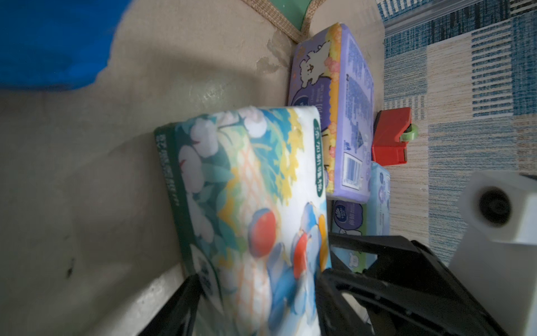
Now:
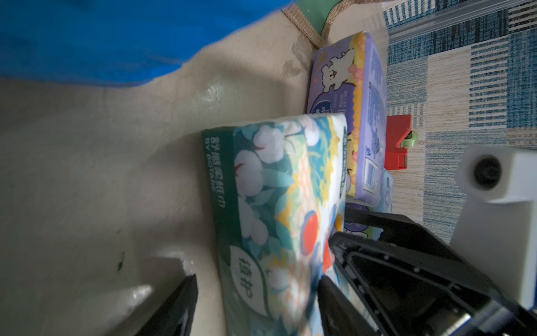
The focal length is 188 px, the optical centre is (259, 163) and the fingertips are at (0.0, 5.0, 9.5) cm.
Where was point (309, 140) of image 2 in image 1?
[252, 132]
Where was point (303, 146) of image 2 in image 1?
[244, 138]
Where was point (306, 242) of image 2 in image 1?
[257, 242]
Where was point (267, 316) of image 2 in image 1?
[225, 317]
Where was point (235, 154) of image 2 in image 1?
[178, 150]
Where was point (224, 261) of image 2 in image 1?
[189, 262]
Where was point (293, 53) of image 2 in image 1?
[268, 50]
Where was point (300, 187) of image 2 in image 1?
[243, 182]
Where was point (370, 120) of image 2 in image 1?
[349, 114]
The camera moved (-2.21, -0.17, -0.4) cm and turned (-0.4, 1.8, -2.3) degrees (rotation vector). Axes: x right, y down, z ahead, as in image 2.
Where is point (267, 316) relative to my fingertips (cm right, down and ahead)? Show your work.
In image 1: (225, 317)
Lens distortion: small
Corrected for the turn = (225, 317) rotated by (0.4, -1.8, 2.3) degrees = (213, 314)
Disparity in x = 213 - 267 = -54 px
Pixels from centre = 213 - 259 = -46 px
Depth = (focal length * move right - pixels from centre * move ahead) / disparity = (188 * (-2.21) - (-46) * (-0.4)) / (-54) = (-415.48 - 18.4) / (-54) = -433.88 / (-54) = 8.0 cm
Right of the camera: about 0.3 cm
Down from the camera: about 6.2 cm
Offset = (right, down, depth) - fingertips = (0.3, 6.2, 8.0) - (0.0, 5.0, 9.5) = (0.3, 1.2, -1.5) cm
If I closed now, would that point be between the fingertips? yes
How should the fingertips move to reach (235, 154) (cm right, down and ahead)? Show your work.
In image 1: (178, 150)
Lens distortion: small
Corrected for the turn = (178, 150) rotated by (0.4, -1.8, 2.3) degrees = (171, 145)
Disparity in x = 171 - 235 = -64 px
Pixels from centre = 171 - 259 = -88 px
Depth = (focal length * move right - pixels from centre * move ahead) / disparity = (188 * (-2.21) - (-88) * (-0.4)) / (-64) = (-415.48 - 35.2) / (-64) = -450.68 / (-64) = 7.0 cm
Right of the camera = (x - centre x) * depth / focal length = (235 - 259) * 7.0 / 188 = -0.9 cm
Down from the camera = (y - centre y) * depth / focal length = (154 - 163) * 7.0 / 188 = -0.3 cm
Offset = (right, down, depth) - fingertips = (-0.9, -0.3, 7.0) - (0.0, 5.0, 9.5) = (-0.9, -5.3, -2.5) cm
If I closed now, would that point be between the fingertips? no
